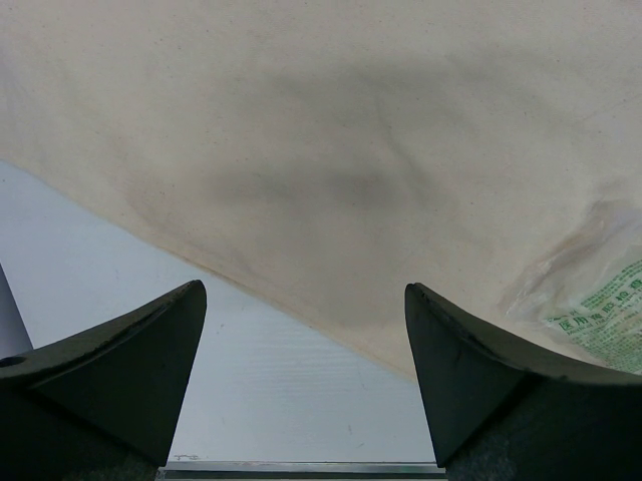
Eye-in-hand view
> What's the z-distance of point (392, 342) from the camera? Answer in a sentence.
Relative to the camera, point (392, 342) sits at a depth of 0.261 meters.
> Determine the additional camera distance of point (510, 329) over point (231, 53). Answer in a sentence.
The depth offset of point (510, 329) relative to point (231, 53) is 0.048 meters.
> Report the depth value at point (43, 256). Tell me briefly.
The picture puts point (43, 256) at a depth of 0.255 meters.
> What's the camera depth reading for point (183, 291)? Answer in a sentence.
Seen from the camera, point (183, 291) lies at a depth of 0.130 meters.
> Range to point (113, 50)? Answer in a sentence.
From where the picture was taken, point (113, 50) is about 0.206 meters away.
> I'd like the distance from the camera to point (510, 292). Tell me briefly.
The scene depth at point (510, 292) is 0.243 meters.
